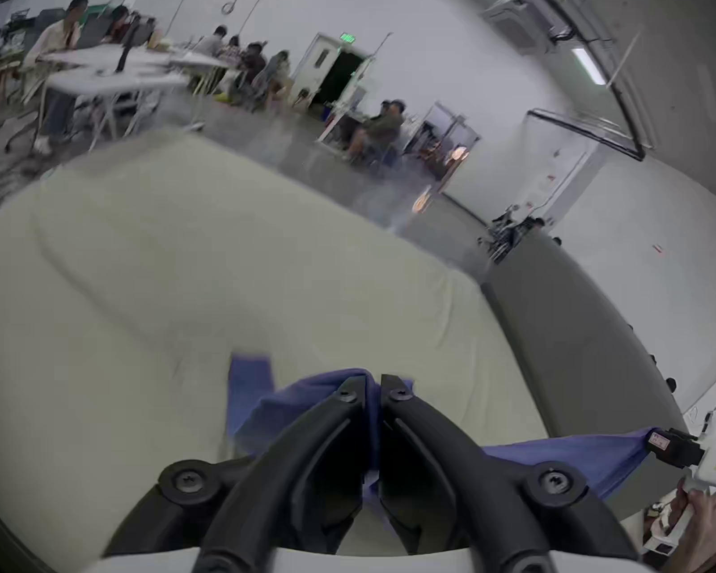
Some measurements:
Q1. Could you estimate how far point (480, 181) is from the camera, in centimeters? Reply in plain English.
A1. 662.7 centimeters from the camera.

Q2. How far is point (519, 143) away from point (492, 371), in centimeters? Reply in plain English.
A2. Roughly 790.2 centimeters.

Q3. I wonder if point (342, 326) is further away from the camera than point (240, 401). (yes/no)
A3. yes

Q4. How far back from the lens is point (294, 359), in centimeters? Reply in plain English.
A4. Close to 51.3 centimeters.

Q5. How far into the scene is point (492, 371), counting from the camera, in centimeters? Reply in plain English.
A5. The depth is 86.3 centimeters.

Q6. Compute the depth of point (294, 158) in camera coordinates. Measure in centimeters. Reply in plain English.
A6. About 281.8 centimeters.

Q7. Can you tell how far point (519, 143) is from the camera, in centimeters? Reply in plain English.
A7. Around 573.3 centimeters.

